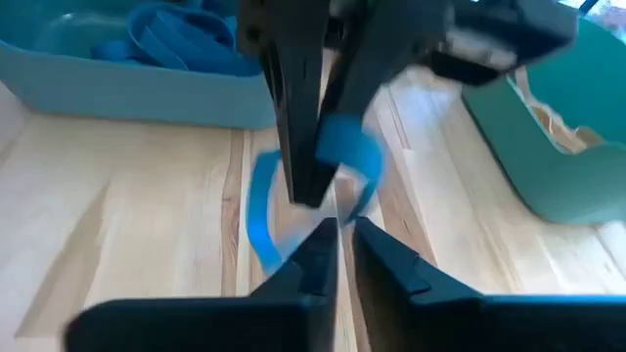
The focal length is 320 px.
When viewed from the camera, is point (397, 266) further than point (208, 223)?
No

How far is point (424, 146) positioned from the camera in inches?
14.82

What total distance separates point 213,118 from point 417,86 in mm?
293

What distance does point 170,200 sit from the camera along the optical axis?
257 mm

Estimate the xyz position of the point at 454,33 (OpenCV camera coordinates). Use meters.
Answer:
(0.055, -0.058, 0.129)

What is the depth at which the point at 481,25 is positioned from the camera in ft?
0.412

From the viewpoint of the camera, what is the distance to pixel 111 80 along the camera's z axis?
0.235 m

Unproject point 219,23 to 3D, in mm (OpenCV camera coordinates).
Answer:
(-100, -152, 316)

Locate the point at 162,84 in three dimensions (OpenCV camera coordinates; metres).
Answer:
(-0.119, -0.070, 0.241)

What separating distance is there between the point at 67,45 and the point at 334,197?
31.1 centimetres

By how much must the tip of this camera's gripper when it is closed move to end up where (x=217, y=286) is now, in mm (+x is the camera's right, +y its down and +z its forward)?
(-84, 61, 120)

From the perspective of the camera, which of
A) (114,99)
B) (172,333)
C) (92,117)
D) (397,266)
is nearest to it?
(172,333)

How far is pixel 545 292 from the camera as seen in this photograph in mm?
298

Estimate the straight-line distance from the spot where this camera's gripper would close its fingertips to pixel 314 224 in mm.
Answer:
172

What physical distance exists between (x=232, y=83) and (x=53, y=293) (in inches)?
7.33

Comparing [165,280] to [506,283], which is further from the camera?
[506,283]

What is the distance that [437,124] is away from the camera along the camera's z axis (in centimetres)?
40.7

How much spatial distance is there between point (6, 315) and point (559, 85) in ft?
2.120

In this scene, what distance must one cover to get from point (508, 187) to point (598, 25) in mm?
276

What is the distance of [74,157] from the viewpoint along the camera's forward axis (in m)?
0.257

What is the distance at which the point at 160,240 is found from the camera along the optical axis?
0.777 ft

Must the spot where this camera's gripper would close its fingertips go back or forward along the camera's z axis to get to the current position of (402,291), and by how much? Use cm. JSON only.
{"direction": "back", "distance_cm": 4.9}

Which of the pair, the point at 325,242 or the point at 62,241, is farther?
the point at 62,241

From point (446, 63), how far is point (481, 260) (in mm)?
218

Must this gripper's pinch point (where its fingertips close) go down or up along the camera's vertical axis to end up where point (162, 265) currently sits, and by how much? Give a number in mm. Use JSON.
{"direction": "down", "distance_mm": 46}

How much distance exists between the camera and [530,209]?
1.175 feet

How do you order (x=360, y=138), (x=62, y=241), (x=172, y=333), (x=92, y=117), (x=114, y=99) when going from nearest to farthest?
(x=172, y=333)
(x=360, y=138)
(x=62, y=241)
(x=114, y=99)
(x=92, y=117)
